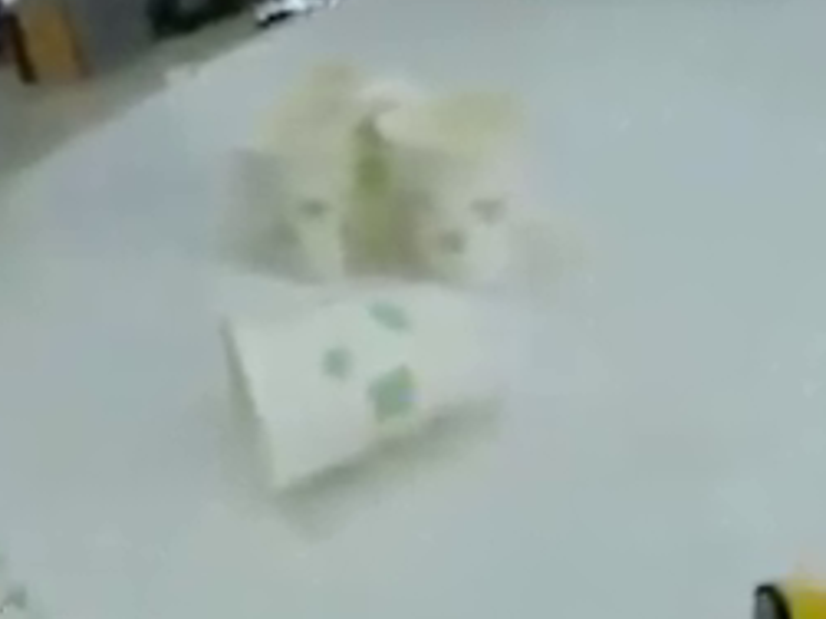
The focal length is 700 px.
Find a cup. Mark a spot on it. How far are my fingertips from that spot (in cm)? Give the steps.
Where the fingertips would meet: at (408, 565), depth ≈ 12.8 cm
Cup: at (337, 383), depth ≈ 23.3 cm
Forward = object depth − fingertip depth = 23.3 − 12.8 = 10.5 cm
Right of the fingertips ≈ -1.6 cm
Down from the fingertips ≈ -2.1 cm
Straight-line distance = √(forward² + right² + down²) = √(10.5² + (-1.6)² + (-2.1)²) = 10.8 cm
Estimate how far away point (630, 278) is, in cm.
32.7
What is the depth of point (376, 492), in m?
0.252
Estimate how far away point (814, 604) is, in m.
0.080
